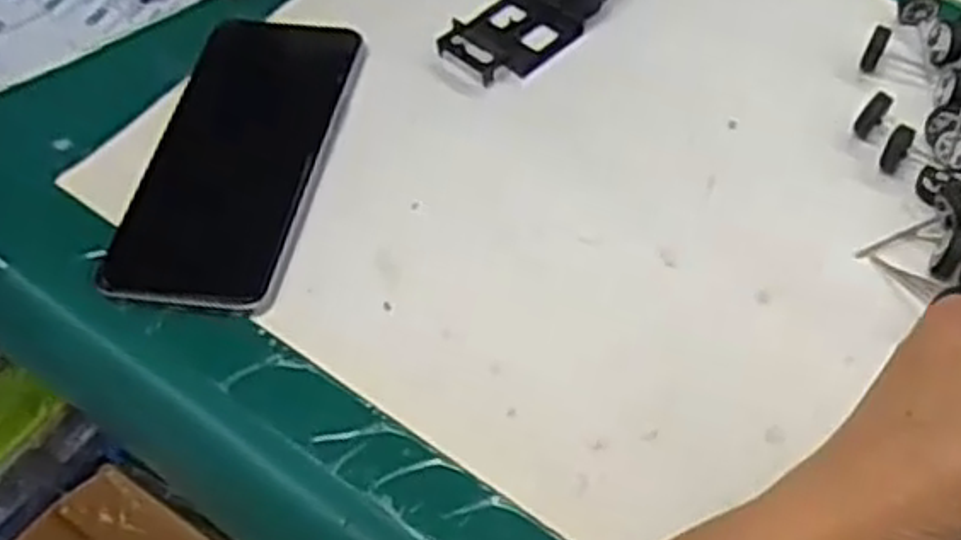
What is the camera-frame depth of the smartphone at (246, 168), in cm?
46.6
